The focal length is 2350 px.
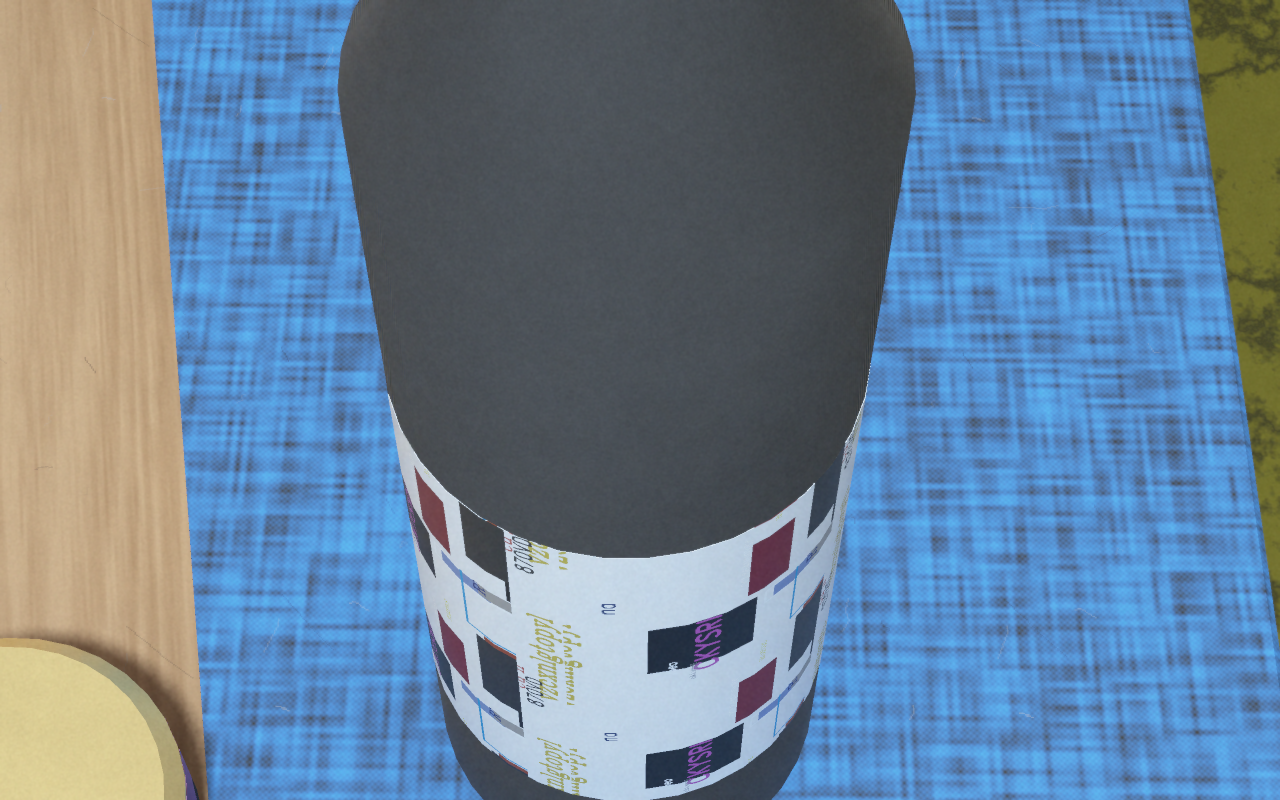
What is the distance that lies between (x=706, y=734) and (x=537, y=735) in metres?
0.035

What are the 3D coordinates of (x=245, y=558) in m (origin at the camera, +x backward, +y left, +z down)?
(-0.575, 0.097, 0.039)

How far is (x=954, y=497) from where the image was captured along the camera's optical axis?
1.918 ft

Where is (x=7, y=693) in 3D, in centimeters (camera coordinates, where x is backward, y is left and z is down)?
(-51.9, 14.0, 6.5)

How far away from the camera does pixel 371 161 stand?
1.133 ft

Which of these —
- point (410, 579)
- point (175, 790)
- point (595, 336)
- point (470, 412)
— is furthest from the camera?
point (410, 579)

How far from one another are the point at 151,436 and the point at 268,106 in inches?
4.19

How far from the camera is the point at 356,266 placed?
0.619 metres

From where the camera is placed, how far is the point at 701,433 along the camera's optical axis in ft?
1.209

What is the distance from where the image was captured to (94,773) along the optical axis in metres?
0.509

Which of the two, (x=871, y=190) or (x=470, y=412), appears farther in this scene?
(x=470, y=412)

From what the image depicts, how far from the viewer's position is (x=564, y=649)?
1.438ft

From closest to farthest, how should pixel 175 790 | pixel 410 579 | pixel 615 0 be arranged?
pixel 615 0 → pixel 175 790 → pixel 410 579

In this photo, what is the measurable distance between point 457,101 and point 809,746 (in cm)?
26.3

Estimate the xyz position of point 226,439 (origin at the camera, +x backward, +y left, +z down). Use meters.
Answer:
(-0.592, 0.104, 0.010)

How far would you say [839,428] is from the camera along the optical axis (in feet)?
1.323

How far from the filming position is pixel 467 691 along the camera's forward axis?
0.490 m

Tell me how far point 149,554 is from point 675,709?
0.172 metres

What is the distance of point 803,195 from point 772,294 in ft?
0.052

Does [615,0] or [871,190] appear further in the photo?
[871,190]

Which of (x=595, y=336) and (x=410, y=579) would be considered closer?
(x=595, y=336)

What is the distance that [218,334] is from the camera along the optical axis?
608mm

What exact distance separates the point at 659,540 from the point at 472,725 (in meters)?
0.123
